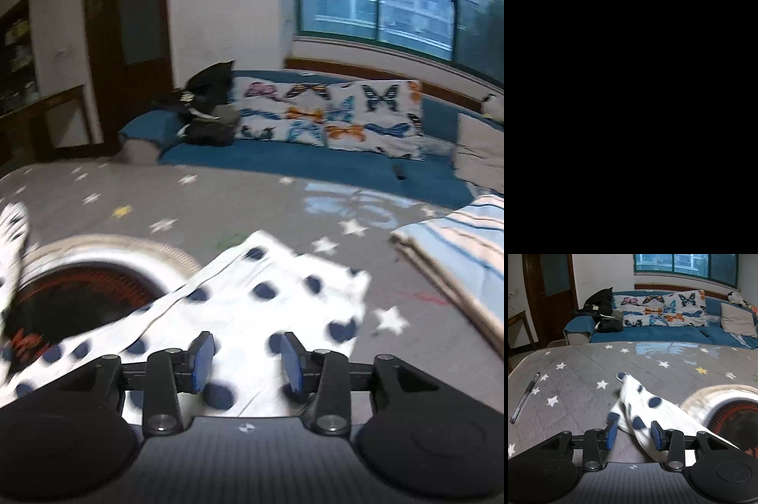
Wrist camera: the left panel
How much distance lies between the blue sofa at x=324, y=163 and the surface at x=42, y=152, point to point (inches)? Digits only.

123.2

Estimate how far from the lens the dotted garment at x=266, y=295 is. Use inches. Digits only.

8.7

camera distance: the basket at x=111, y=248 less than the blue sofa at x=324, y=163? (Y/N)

Y

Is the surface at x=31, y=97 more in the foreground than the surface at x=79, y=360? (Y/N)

N

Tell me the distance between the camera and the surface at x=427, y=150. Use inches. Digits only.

56.3

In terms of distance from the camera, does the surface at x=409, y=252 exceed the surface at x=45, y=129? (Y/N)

N

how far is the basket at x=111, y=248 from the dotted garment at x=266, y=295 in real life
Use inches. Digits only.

6.9

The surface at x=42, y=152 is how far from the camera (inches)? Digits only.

99.8

